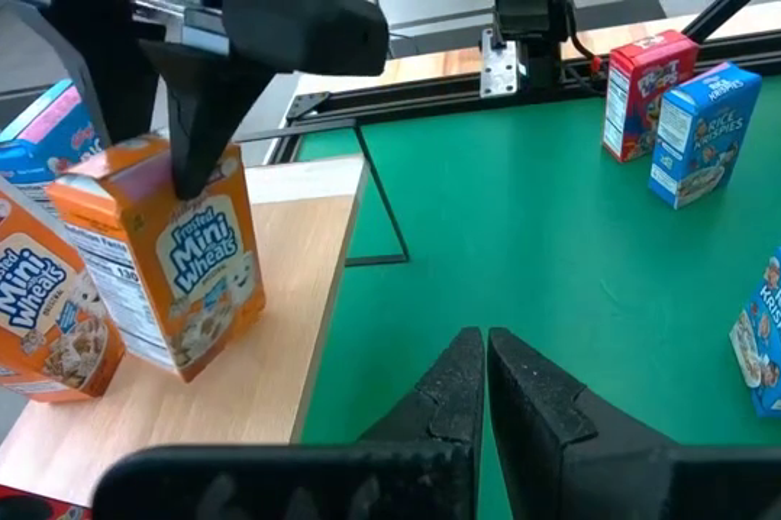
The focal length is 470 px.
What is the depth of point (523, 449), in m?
0.07
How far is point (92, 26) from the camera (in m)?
0.19
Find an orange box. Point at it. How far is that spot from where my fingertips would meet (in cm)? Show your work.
Where the fingertips would meet: at (485, 347), depth ≈ 11.0 cm
Orange box: at (49, 348), depth ≈ 26.8 cm
Forward = object depth − fingertip depth = 26.8 − 11.0 = 15.8 cm
Right of the fingertips ≈ -23.7 cm
Down from the fingertips ≈ 2.9 cm
Total distance = √(forward² + right² + down²) = √(15.8² + (-23.7)² + 2.9²) = 28.6 cm
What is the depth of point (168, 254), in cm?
22.4
